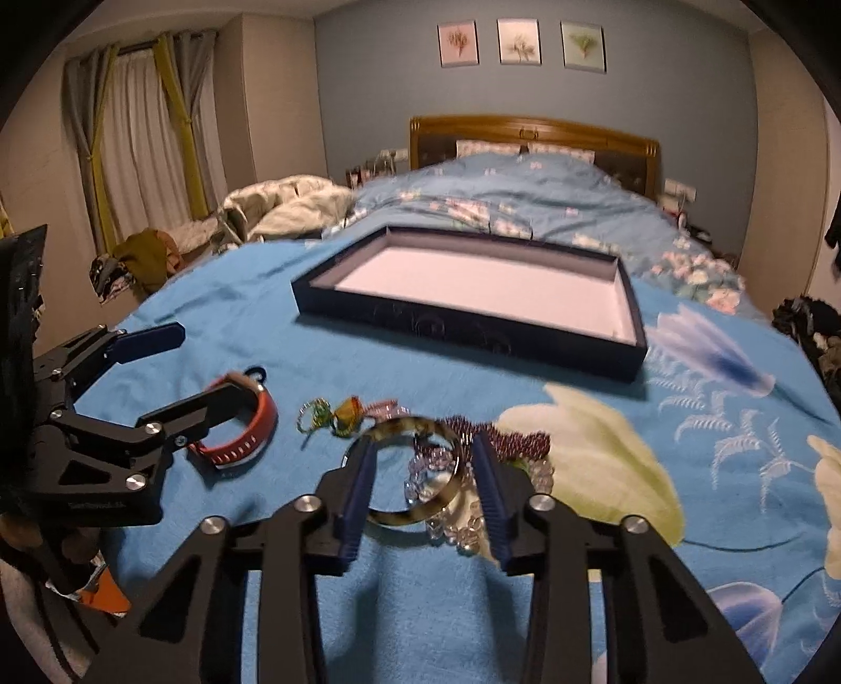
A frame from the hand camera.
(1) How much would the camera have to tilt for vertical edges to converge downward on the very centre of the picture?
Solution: 54 deg
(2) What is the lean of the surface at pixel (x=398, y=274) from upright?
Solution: 89 deg
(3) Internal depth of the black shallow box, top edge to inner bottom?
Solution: 0.028 metres
